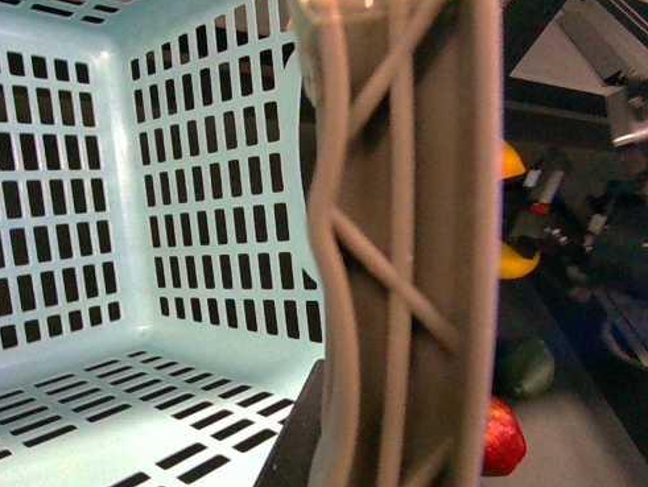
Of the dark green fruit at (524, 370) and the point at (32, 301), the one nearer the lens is the point at (32, 301).
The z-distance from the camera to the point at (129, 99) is 34.0 cm.
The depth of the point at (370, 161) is 7.4 cm.
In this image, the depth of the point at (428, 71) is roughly 7.2 cm.
